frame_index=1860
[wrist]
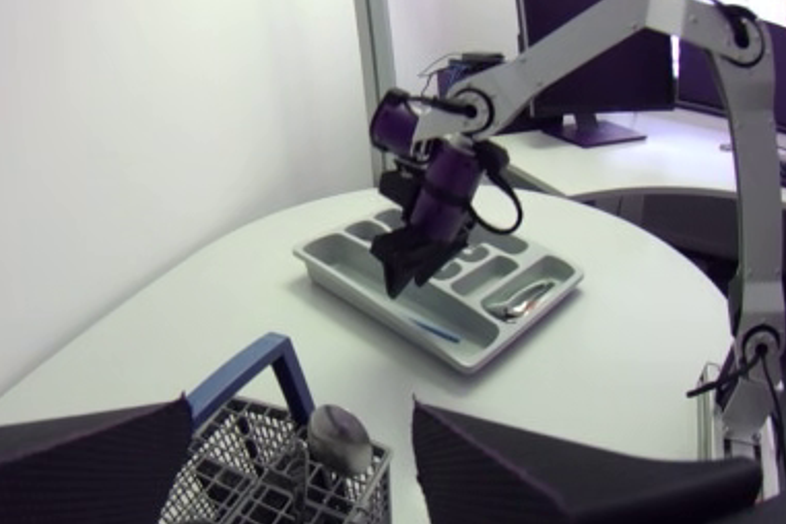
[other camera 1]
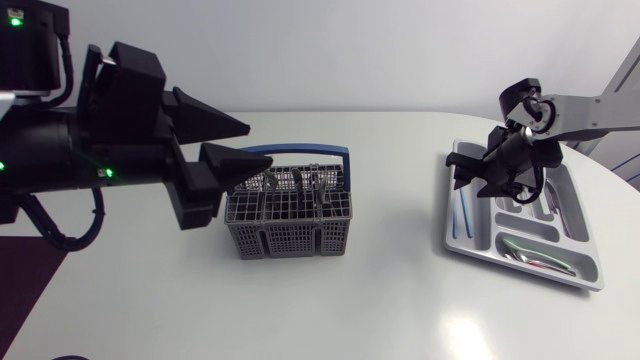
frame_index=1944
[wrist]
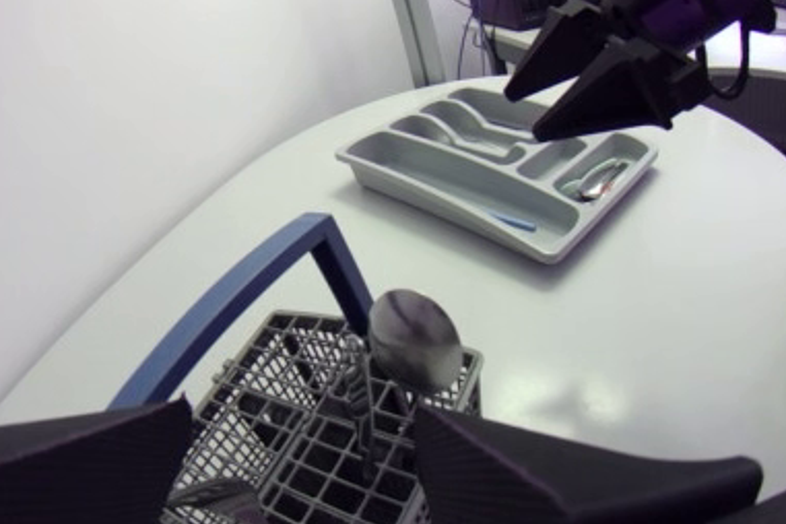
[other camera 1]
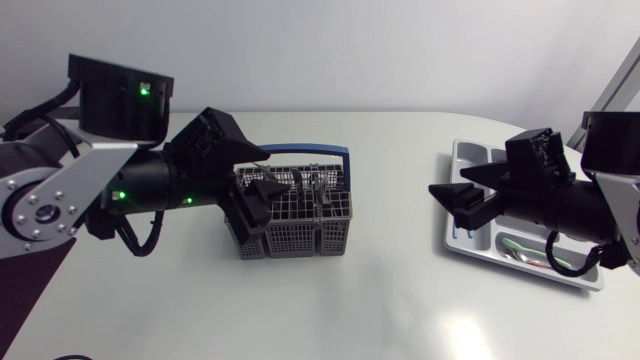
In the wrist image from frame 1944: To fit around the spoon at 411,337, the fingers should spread 4.1 cm.
